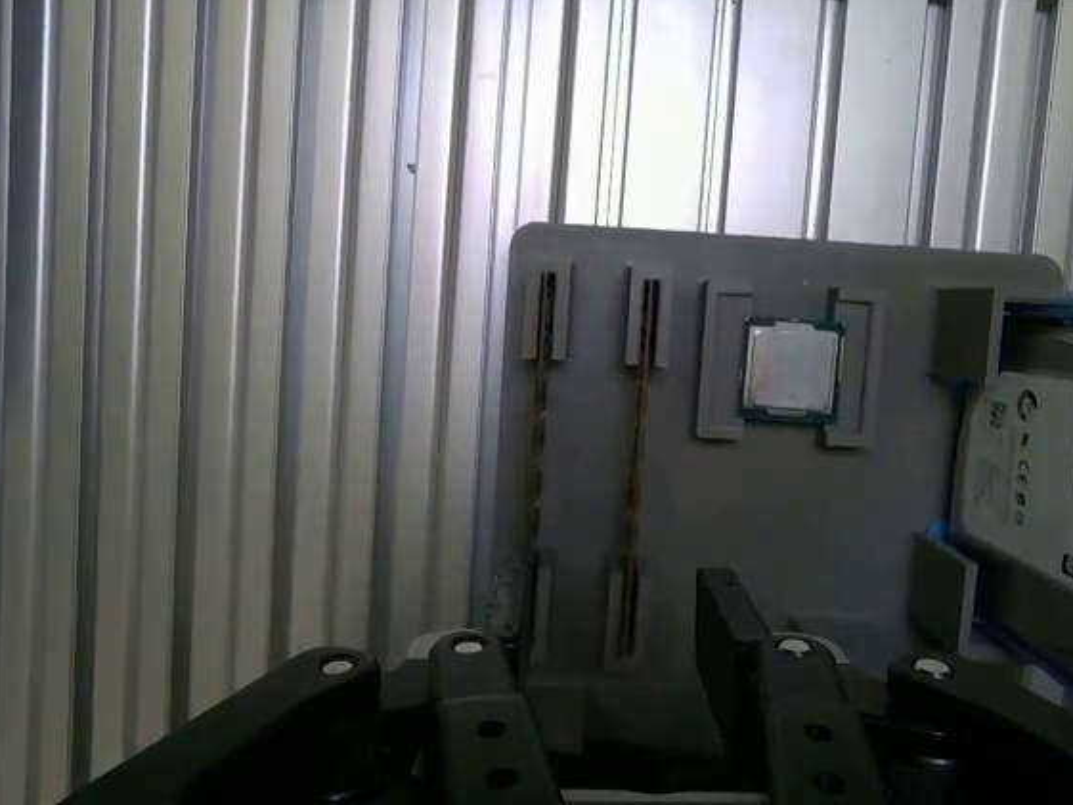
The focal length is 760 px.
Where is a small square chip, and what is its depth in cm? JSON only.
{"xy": [790, 375], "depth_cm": 27.0}
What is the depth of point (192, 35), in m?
0.286
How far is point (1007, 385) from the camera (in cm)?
24.6
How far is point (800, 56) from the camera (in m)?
0.281
